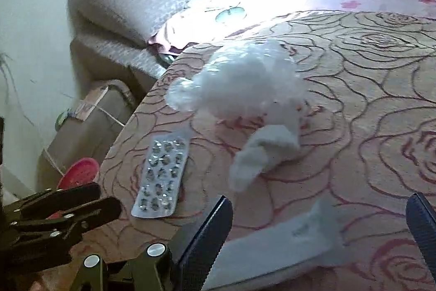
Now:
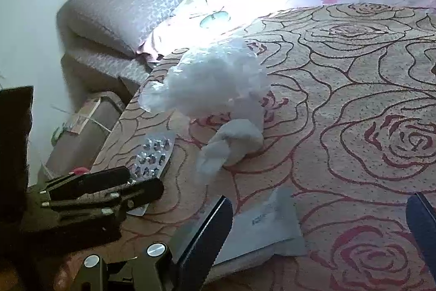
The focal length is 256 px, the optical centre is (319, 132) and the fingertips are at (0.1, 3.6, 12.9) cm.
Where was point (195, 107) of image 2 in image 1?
[226, 109]
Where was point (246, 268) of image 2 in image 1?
[288, 280]
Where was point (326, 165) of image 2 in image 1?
[365, 177]
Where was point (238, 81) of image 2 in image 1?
[277, 85]
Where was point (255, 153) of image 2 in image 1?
[290, 161]
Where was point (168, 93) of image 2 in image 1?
[200, 91]
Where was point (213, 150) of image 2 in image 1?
[249, 156]
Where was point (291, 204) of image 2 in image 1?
[332, 215]
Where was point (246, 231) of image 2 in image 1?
[286, 242]
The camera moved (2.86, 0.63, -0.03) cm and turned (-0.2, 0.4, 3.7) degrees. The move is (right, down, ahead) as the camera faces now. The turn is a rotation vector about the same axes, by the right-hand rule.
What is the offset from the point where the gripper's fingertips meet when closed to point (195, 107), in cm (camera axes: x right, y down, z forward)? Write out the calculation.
Match in image 1: (226, 109)
Lens distortion: too large to triangulate
Estimated depth ~ 20.2 cm
Right of the camera ~ -10.8 cm
Down from the camera ~ -2.1 cm
From the fingertips = (right, down, depth) - fingertips = (-10.8, -2.1, 20.2) - (0.1, 3.6, 12.9) = (-10.9, -5.7, 7.3) cm
Between the fingers? no
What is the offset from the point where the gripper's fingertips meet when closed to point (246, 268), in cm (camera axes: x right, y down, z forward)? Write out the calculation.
Match in image 1: (288, 280)
Lens distortion: too large to triangulate
Estimated depth ~ 13.0 cm
Right of the camera ~ -4.2 cm
Down from the camera ~ 7.9 cm
From the fingertips = (right, down, depth) - fingertips = (-4.2, 7.9, 13.0) - (0.1, 3.6, 12.9) = (-4.3, 4.3, 0.1) cm
Between the fingers? no
